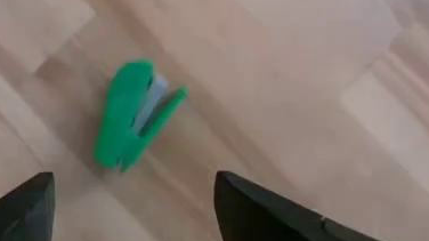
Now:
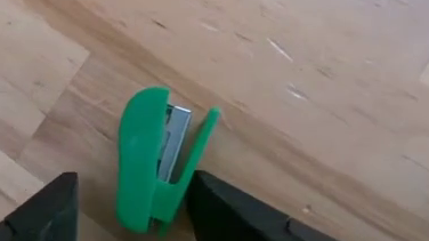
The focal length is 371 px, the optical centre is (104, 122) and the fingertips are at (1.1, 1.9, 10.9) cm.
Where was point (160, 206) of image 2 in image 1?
[127, 151]
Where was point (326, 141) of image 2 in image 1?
[263, 127]
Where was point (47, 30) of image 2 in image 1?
out of view
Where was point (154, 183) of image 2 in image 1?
[127, 135]
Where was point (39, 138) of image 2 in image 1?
[38, 76]
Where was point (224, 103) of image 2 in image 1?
[194, 83]
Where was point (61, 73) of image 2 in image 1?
[67, 25]
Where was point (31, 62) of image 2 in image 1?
[43, 8]
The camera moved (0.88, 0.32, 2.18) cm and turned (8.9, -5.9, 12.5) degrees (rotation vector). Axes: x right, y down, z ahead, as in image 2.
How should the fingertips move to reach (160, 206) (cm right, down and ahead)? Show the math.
In image 1: (127, 151)
Lens distortion: small
With the camera's turn undone = (127, 151) rotated by (-8.9, 5.9, -12.5) degrees = (179, 200)
Shift in x = 179 − 160 = 19 px
Pixels from centre = 179 − 104 = 75 px
Depth = (focal length × move right − pixels from centre × move ahead) ÷ shift = (371 × 0.88 − 75 × 2.18) ÷ 19 = (326.48 − 163.5) ÷ 19 = 162.98 ÷ 19 = 8.6 cm
Right of the camera = (x − centre x) × depth ÷ focal length = (160 − 104) × 8.6 ÷ 371 = 1.3 cm
Down from the camera = (y − centre y) × depth ÷ focal length = (206 − 122) × 8.6 ÷ 371 = 1.9 cm
Offset = (right, down, depth) − fingertips = (1.3, 1.9, 8.6) − (1.1, 1.9, 10.9) = (0.2, 0.0, -2.3) cm
Between the fingers? yes
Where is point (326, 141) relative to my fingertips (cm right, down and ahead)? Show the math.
In image 1: (263, 127)
Lens distortion: small, but the point shifts too little to triangulate reliably
Estimated depth ≈ 9.8 cm
Right of the camera = (x − centre x) × depth ÷ focal length = (326 − 104) × 9.8 ÷ 371 = 5.9 cm
Down from the camera = (y − centre y) × depth ÷ focal length = (141 − 122) × 9.8 ÷ 371 = 0.5 cm
Offset = (right, down, depth) − fingertips = (5.9, 0.5, 9.8) − (1.1, 1.9, 10.9) = (4.8, -1.4, -1.1) cm
Between the fingers? maybe
